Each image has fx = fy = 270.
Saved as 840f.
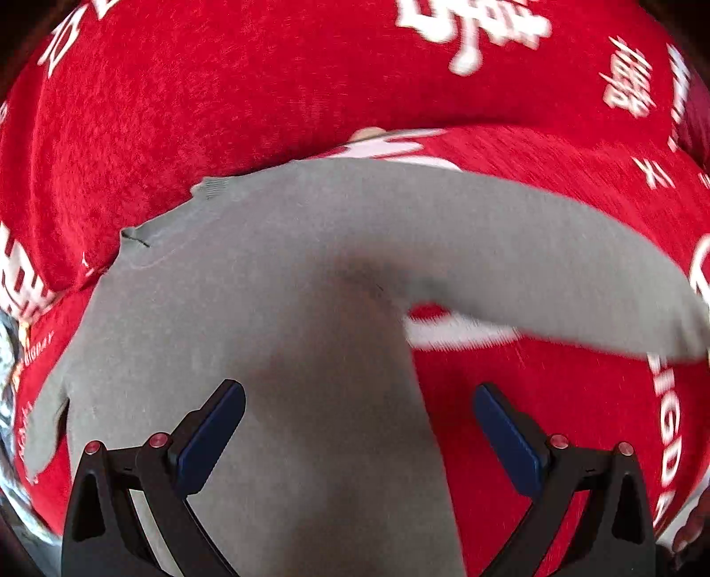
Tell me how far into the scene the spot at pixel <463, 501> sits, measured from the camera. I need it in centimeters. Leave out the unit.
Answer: 10.3
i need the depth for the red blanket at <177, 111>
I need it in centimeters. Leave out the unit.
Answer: 16.6
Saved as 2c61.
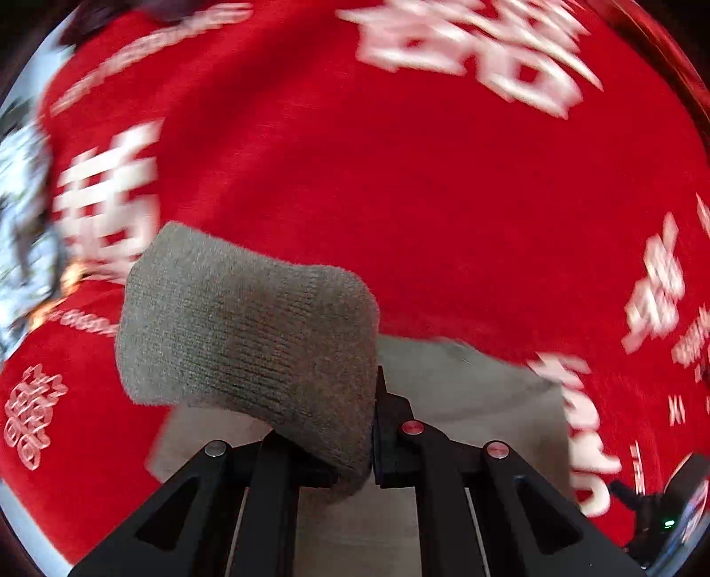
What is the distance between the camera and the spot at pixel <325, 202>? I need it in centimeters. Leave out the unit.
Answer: 23.9
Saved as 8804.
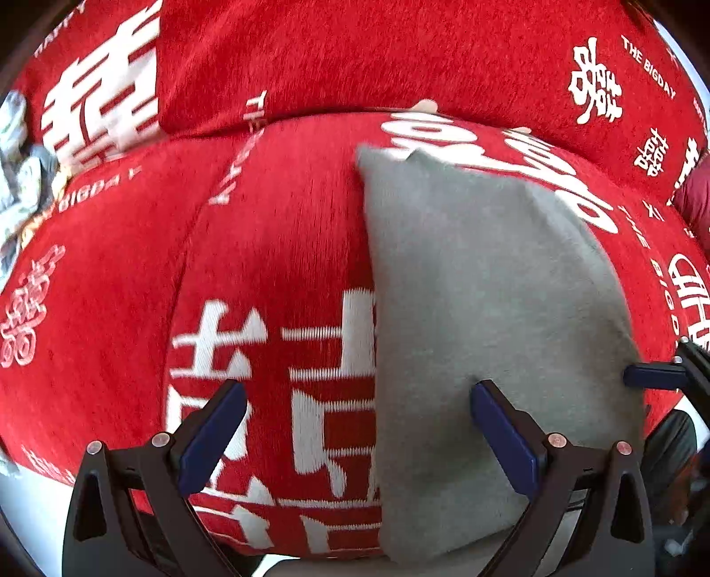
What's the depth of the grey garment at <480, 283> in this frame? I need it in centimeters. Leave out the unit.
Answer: 13.4
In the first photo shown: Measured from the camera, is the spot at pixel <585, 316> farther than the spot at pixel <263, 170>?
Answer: no
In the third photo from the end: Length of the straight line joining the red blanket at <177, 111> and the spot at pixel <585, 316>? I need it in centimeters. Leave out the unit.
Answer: 36.3
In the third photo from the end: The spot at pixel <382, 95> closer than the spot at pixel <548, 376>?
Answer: no
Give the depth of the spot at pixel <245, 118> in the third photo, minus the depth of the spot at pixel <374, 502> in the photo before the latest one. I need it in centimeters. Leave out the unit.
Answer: 11.5
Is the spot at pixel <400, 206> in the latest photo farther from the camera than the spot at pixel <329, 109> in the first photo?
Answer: no
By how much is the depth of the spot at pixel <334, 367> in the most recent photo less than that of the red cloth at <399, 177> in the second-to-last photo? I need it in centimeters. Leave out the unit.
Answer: 5.7
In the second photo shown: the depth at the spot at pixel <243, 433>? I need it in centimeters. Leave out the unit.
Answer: 22.7
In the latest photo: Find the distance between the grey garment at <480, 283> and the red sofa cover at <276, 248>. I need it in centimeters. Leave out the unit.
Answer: 14.9
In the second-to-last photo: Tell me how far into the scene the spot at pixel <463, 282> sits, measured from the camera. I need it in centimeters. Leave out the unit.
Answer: 25.4
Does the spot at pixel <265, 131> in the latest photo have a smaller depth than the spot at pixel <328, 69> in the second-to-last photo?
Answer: no
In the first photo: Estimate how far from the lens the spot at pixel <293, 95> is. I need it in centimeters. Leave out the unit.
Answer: 18.7
